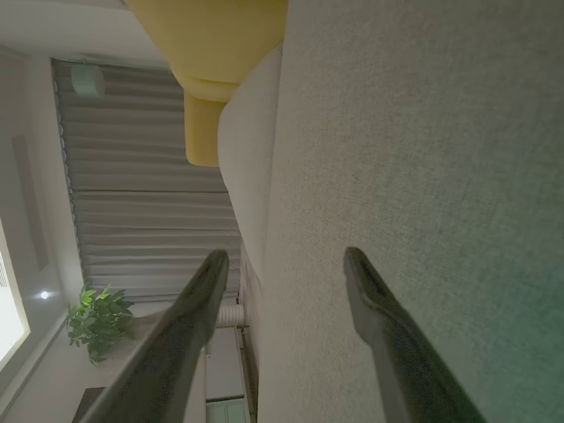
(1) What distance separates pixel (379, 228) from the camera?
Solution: 14.9 cm.
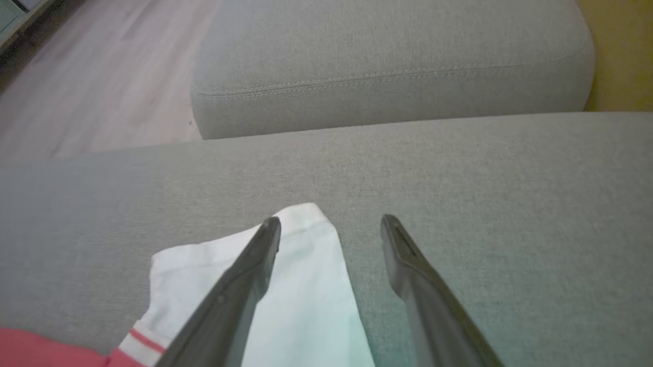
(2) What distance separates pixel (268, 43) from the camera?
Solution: 33.1 cm.
